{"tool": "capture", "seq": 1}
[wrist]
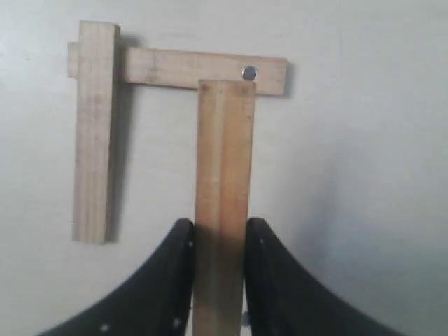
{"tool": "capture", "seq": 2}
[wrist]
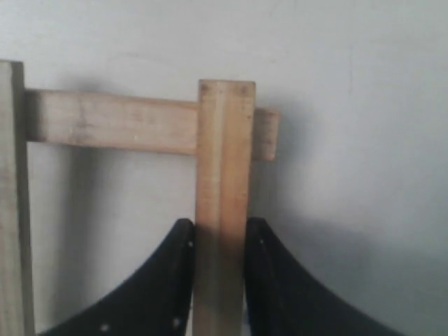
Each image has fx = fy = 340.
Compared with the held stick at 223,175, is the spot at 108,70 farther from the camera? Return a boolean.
true

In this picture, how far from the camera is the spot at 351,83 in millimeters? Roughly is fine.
136 mm

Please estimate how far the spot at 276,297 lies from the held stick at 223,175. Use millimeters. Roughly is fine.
39 mm

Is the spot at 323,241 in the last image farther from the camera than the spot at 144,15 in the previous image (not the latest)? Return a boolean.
false

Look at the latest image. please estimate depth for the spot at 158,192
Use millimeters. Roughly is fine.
143 mm

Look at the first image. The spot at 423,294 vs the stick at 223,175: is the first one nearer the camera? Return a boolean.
false

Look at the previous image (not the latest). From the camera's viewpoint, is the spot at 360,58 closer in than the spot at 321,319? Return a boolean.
false

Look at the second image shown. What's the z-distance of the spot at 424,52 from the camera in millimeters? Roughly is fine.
133 mm

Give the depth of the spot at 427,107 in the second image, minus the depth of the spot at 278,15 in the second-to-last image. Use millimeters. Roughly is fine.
-36 mm

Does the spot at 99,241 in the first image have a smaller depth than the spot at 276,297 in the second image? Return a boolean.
false

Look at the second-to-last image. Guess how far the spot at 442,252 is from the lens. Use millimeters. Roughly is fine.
173 mm

